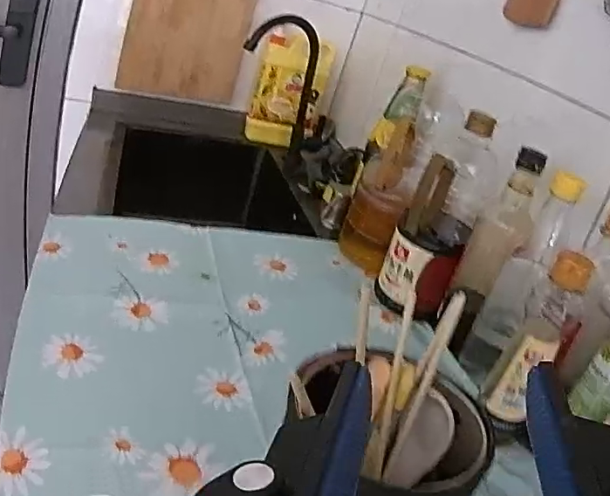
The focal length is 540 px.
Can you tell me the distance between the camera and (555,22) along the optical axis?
0.556 m

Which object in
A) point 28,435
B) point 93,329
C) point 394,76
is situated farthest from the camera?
point 394,76

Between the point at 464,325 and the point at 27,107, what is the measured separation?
98.4cm

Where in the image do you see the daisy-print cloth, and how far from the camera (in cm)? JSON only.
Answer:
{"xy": [145, 326], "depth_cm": 51.8}

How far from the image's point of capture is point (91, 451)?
14.51 inches

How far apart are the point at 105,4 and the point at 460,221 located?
0.838 m

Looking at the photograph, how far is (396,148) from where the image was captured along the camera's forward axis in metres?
0.672

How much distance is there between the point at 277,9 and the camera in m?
1.060

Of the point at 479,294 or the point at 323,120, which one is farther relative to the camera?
the point at 323,120

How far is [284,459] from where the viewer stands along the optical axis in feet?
0.300

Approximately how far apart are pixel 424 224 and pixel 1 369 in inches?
50.21

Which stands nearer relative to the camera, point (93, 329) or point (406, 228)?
point (93, 329)

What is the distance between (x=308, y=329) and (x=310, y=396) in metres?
0.314

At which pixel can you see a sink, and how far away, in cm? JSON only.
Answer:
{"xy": [206, 177], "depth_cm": 111.2}

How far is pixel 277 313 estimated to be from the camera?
598 millimetres

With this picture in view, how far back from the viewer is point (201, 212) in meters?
1.140

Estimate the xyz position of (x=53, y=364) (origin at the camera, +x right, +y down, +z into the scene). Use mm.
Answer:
(-229, 99, 436)

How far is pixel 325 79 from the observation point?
3.618 ft

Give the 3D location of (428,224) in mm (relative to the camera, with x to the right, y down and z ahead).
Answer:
(144, -27, 616)
